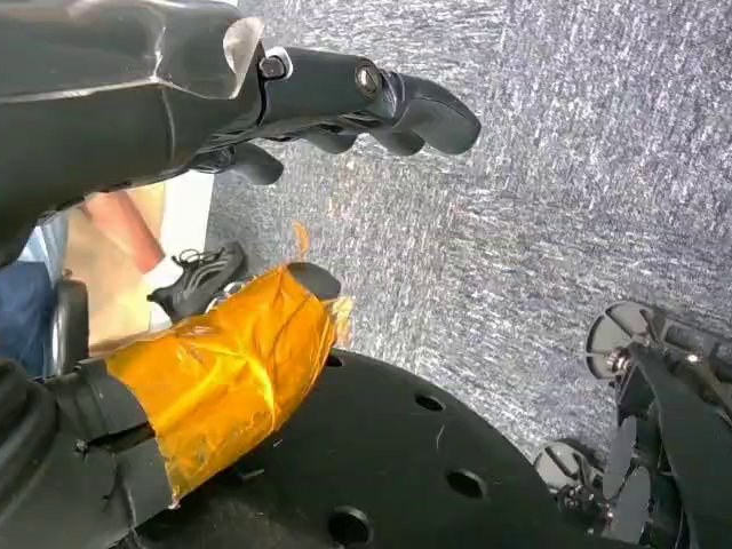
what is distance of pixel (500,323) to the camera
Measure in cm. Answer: 66.2 cm.
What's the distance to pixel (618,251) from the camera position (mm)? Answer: The depth is 563 mm.
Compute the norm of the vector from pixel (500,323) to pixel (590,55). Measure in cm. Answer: Looks like 33.6 cm.
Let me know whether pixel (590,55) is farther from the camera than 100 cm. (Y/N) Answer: N
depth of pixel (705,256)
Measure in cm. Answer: I'd estimate 51.0 cm.
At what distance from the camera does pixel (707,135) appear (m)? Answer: Looks like 0.505 m.
